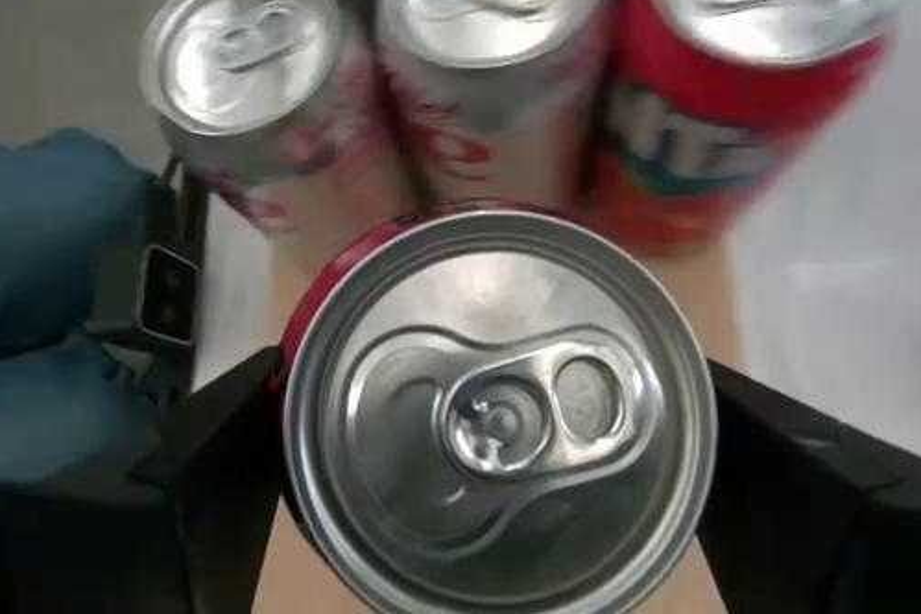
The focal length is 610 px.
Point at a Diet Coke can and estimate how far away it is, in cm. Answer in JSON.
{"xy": [255, 63], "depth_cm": 15.8}
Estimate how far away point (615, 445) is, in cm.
7.5
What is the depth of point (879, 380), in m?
0.26
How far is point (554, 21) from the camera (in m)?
0.14
